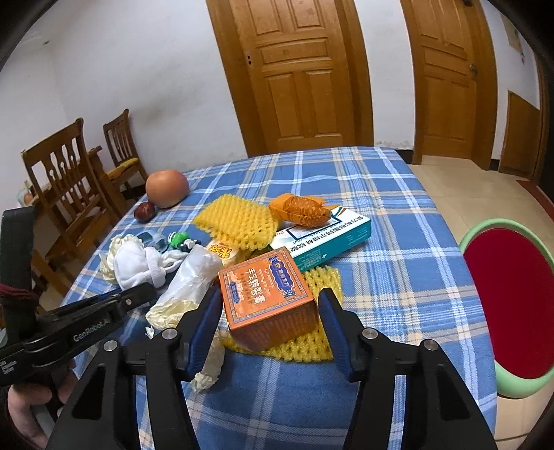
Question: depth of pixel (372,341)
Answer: ~66 mm.

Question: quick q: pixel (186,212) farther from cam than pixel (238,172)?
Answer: No.

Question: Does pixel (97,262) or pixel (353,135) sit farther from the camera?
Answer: Pixel (353,135).

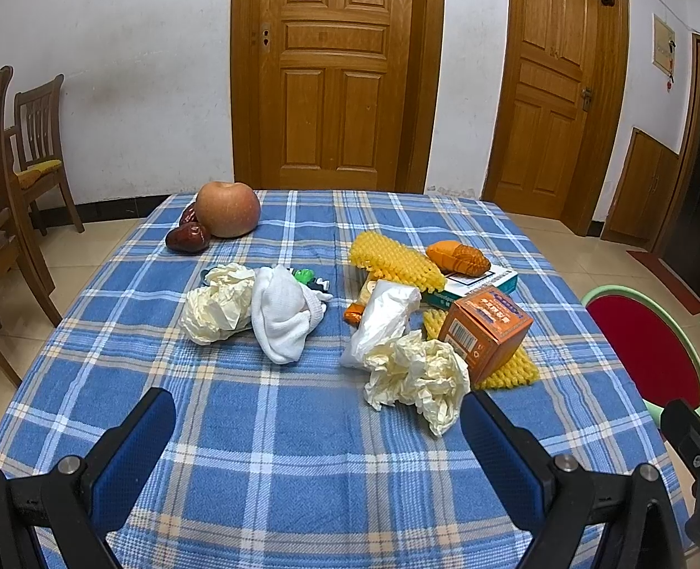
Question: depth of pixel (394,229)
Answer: ~420 mm.

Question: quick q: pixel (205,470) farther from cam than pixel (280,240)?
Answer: No.

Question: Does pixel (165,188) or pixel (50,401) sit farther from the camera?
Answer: Pixel (165,188).

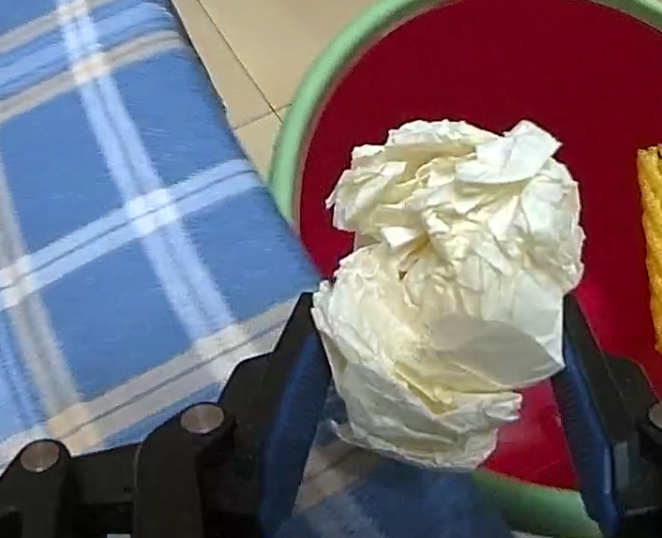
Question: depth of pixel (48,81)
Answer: ~182 mm.

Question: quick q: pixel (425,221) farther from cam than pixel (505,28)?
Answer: No.

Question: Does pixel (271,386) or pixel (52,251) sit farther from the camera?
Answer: Pixel (52,251).

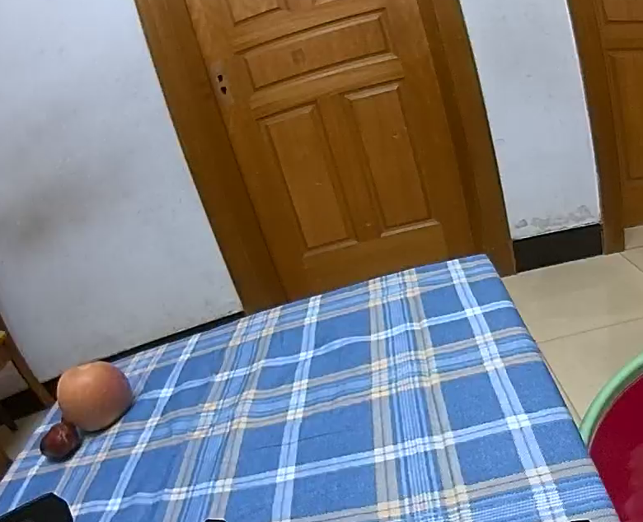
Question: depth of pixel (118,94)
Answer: ~1587 mm.

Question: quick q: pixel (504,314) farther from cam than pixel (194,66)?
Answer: No.

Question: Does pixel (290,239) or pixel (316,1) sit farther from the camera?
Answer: Pixel (290,239).

